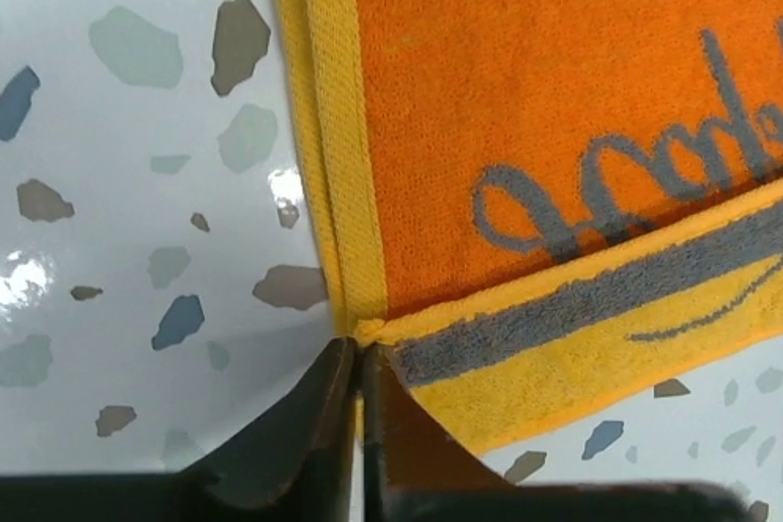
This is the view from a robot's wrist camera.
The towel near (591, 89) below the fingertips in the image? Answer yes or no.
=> no
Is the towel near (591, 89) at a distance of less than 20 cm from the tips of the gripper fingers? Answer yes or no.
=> yes
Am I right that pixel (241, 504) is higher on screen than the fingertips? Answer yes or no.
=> no
